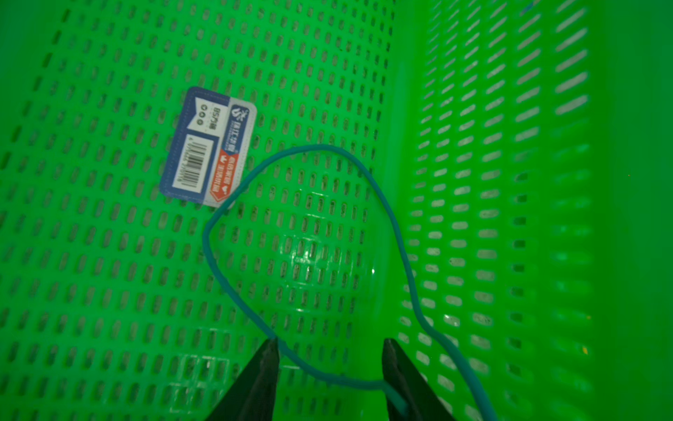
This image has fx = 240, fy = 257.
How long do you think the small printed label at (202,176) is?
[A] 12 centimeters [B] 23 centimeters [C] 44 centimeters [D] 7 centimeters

D

